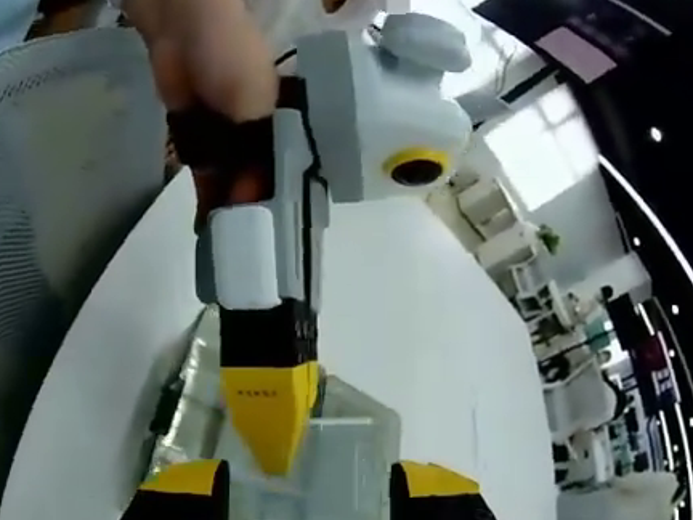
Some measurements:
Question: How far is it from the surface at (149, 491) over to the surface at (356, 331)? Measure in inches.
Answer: 13.9

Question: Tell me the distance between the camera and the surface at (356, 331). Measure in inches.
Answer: 16.1

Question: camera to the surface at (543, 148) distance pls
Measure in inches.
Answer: 169.7

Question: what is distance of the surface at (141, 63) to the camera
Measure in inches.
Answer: 7.8

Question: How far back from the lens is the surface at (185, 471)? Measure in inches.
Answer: 3.1

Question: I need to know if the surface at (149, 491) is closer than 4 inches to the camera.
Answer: Yes

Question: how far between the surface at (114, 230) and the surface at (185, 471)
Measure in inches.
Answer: 10.0

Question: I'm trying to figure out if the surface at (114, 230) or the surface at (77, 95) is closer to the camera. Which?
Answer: surface at (77, 95)

